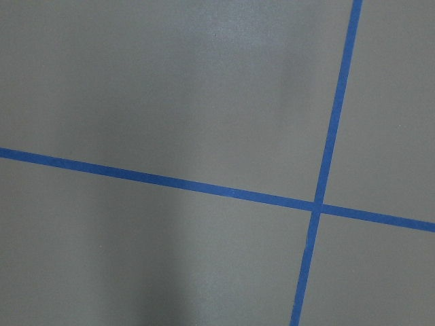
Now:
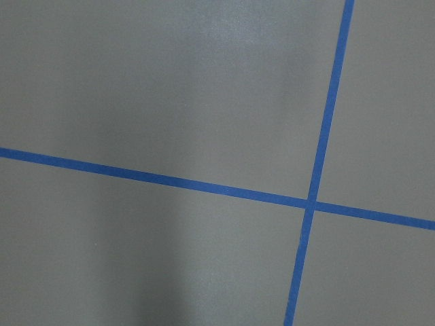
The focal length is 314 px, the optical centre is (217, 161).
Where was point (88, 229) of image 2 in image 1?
[93, 230]
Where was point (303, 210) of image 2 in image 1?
[309, 212]
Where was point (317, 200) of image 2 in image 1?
[324, 202]
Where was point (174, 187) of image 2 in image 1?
[179, 188]
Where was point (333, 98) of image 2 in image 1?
[340, 99]
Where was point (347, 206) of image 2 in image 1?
[354, 209]
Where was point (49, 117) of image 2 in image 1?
[54, 118]
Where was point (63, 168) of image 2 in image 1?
[68, 169]
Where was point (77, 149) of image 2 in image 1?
[82, 150]
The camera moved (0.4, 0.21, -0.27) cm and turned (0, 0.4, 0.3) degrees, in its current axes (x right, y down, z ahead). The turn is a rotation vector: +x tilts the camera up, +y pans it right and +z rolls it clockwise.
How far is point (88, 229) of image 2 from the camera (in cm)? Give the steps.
Same point in image 1: (93, 230)
Lens distortion: small
Without the rotation = (93, 230) rotated by (0, -0.4, -0.3) degrees = (91, 231)
Parallax in x = 91 - 88 = 3 px, too small to triangulate
Depth by eye ~ 33.5 cm
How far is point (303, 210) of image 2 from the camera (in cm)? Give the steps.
Same point in image 1: (309, 212)
Lens distortion: small
Without the rotation = (309, 212) rotated by (0, -0.4, -0.3) degrees = (307, 211)
Parallax in x = 307 - 303 = 4 px, too small to triangulate
Depth by eye ~ 34.3 cm
